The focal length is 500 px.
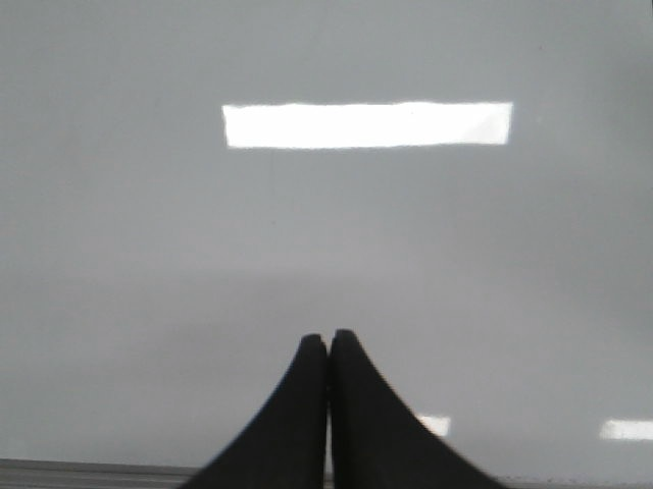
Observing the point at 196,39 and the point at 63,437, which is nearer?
the point at 63,437

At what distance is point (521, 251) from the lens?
0.212m

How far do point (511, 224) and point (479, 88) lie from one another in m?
0.065

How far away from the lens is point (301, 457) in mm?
68

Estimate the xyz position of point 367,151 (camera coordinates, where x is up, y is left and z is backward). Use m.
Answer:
(0.037, -0.016, -0.221)

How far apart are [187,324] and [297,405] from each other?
5.22 inches

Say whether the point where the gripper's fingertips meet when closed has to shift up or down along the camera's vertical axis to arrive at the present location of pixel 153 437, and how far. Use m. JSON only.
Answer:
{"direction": "down", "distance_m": 0.045}

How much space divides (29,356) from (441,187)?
0.181 metres

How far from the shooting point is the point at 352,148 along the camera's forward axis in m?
0.221

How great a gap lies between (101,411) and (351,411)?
15.1cm

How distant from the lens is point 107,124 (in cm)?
22.1

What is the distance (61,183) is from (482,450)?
203 millimetres

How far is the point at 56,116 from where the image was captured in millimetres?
222

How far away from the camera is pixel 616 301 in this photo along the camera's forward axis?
0.685ft

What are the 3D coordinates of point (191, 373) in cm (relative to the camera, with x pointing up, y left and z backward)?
(-5.5, 5.5, -19.9)

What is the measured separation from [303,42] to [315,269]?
0.106 meters

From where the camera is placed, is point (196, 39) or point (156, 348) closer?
point (156, 348)

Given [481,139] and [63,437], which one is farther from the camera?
[481,139]

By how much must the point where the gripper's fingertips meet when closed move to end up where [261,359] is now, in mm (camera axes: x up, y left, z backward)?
(-19, 28, -83)

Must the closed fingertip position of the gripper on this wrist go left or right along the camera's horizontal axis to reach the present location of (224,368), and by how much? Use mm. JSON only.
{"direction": "left", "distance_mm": 43}

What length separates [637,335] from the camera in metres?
0.206

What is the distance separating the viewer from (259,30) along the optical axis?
0.232 metres

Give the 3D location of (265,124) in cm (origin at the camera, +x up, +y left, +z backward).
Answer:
(4.9, 2.9, -22.2)

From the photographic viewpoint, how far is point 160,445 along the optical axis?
0.190 m

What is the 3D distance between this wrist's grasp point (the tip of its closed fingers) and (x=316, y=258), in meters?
0.096
